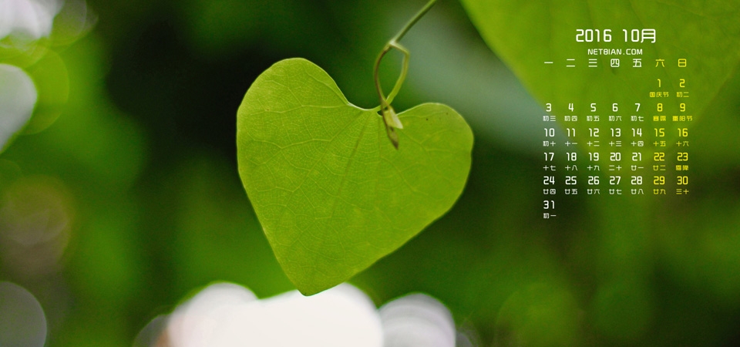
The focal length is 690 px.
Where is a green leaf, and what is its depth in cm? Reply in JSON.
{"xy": [341, 172], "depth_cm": 17.0}
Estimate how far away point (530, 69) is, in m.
0.134
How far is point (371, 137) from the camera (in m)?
0.174
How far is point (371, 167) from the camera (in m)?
0.172
